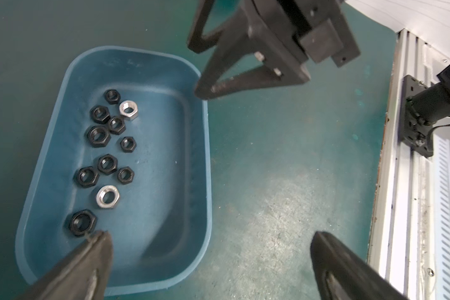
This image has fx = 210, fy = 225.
The gap from the gripper tips to the shallow blue-grey plastic storage box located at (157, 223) is around 18 cm.
The jaws are nearer to one of the black nut located at (83, 219) and the silver nut located at (127, 107), namely the black nut.
